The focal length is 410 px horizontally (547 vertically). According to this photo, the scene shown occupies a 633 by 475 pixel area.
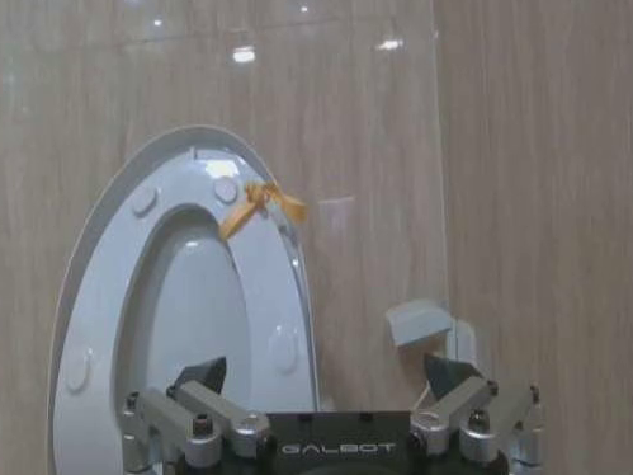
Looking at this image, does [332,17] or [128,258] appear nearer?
[128,258]

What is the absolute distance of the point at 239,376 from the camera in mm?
633

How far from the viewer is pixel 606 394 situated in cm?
43.4

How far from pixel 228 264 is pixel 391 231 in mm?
424

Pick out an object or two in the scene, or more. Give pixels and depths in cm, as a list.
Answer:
- upright lid (104, 273): 61.1 cm

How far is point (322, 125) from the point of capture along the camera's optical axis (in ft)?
3.07

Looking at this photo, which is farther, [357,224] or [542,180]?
[357,224]

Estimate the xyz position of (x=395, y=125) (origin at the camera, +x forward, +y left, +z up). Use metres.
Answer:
(0.938, -0.177, 0.192)

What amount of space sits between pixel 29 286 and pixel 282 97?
66.7 cm

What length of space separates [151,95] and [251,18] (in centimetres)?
26.4

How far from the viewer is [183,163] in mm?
656

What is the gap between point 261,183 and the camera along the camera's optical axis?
0.63 meters

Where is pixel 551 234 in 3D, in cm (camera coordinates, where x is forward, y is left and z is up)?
(52.4, -29.7, 0.3)

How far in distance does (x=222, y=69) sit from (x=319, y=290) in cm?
43.4

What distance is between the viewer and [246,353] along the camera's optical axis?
634 millimetres

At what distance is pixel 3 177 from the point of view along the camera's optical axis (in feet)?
3.08

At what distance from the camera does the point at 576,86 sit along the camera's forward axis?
46.5 cm

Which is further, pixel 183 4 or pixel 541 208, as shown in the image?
pixel 183 4
